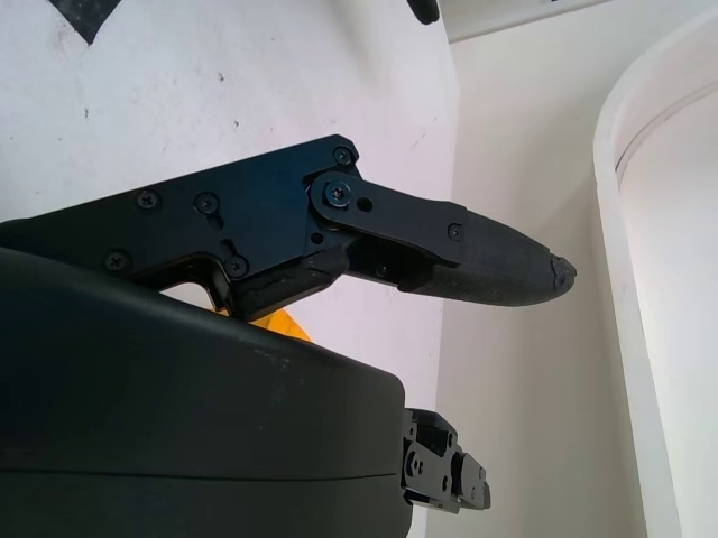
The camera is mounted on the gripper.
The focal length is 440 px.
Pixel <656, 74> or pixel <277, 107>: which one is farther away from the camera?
pixel <656, 74>
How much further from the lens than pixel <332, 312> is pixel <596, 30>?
748 mm more distance.
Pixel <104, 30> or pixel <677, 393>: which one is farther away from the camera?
I think pixel <677, 393>.
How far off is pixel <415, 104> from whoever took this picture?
Estimated at 597 mm.
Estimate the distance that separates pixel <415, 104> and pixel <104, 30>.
Approximately 464 mm.
